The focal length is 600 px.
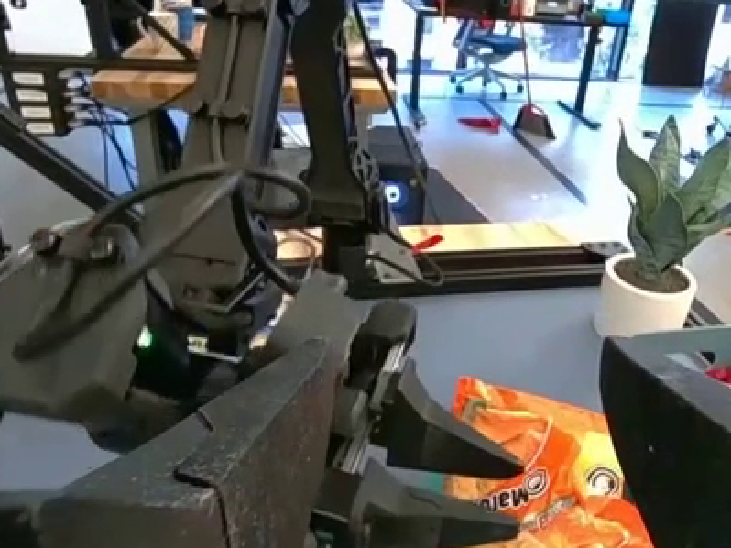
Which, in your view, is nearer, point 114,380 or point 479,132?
point 114,380

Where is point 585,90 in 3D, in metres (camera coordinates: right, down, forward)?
(1.606, -1.336, 4.188)

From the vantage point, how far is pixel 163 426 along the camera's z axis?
0.849 ft

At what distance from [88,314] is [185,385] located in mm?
60

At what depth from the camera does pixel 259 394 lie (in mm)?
83

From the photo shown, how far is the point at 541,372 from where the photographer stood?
1.911 feet

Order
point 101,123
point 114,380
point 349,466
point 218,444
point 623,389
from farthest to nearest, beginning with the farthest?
point 101,123 > point 349,466 > point 114,380 > point 623,389 > point 218,444

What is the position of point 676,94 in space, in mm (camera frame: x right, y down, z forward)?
(2409, -1390, 4362)

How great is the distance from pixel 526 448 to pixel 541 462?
1.2 centimetres

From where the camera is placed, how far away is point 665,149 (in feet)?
1.85

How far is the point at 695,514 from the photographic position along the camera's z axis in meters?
0.07

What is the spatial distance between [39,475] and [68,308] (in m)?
0.31

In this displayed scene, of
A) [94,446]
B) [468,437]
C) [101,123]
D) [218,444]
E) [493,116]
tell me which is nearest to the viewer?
[218,444]

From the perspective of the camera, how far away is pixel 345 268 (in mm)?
685

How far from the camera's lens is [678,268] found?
61.5cm

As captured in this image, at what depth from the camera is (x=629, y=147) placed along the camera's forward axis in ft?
1.77

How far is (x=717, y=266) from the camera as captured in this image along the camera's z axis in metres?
2.65

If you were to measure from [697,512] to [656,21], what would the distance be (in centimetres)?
498.3

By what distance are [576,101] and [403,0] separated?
147.5 cm

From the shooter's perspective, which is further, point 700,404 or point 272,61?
point 272,61

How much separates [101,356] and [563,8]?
13.858 feet

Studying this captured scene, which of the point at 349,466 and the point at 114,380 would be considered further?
the point at 349,466

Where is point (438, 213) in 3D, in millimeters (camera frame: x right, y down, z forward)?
(343, -278, 2722)
